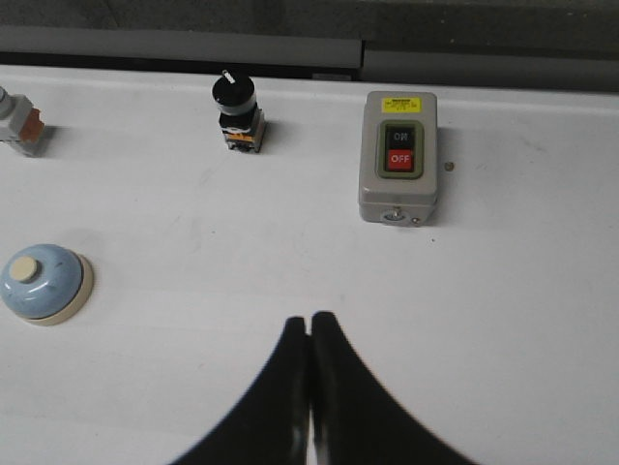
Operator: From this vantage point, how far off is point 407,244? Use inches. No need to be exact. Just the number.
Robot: 15
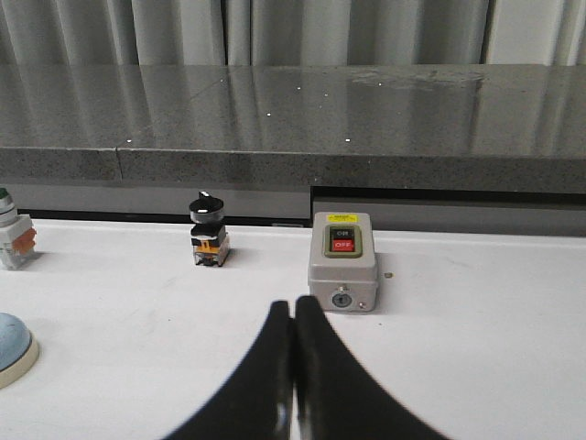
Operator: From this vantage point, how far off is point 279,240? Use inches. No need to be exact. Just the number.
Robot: 20
